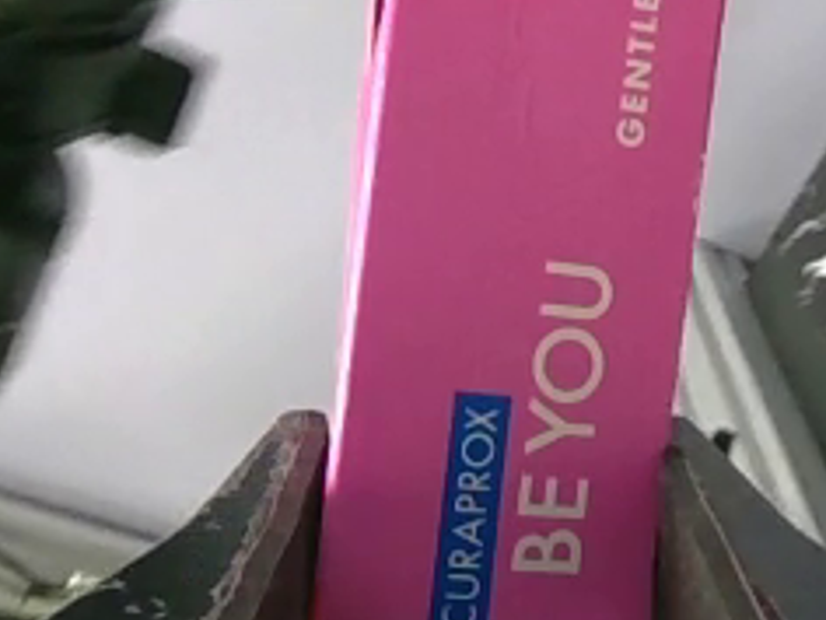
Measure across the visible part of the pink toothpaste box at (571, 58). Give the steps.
Physical span ≈ 3.1 cm
Opposite edges: (375, 40), (713, 72)
Span in pixels = sqrt((713 - 375)^2 + (72 - 40)^2) = 340 px
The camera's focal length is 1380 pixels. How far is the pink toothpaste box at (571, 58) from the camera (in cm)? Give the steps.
Depth = focal length * physical span / span in pixels = 1380 * 3.1 / 340 = 12.6 cm
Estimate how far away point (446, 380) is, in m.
0.12
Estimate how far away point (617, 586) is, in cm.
12.5
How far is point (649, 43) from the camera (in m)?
0.12
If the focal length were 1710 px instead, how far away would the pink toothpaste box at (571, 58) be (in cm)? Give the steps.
Depth = focal length * physical span / span in pixels = 1710 * 3.1 / 340 = 15.6 cm
